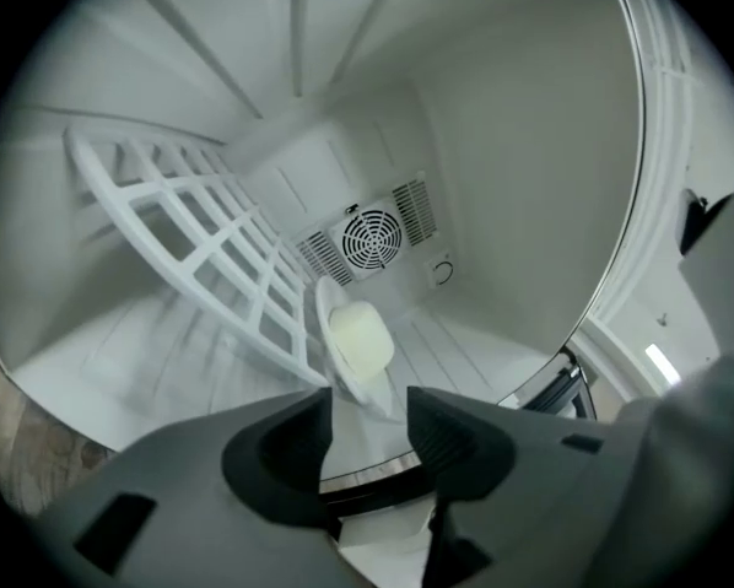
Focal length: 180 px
Q1. Could you estimate how far the back fan @ x=371, y=238 is from the camera?
A1. 22.5 cm.

Q2. Could you estimate how far the fridge @ x=525, y=170 is from the camera?
A2. 10.9 cm.

Q3. Could you estimate how far point x=284, y=162 is from the camera?
A3. 16.0 cm.

Q4. Could you estimate how far point x=263, y=366 is from the camera?
A4. 26.0 cm.

Q5. Could you estimate how far point x=298, y=135 is from the camera?
A5. 14.8 cm.

Q6. Could you estimate how far point x=317, y=189 is from the camera?
A6. 18.7 cm.

Q7. How far off is point x=219, y=262 from whoever took this picture?
A7. 7.2 cm.

Q8. distance from camera to point x=496, y=210?
A8. 17.1 cm.

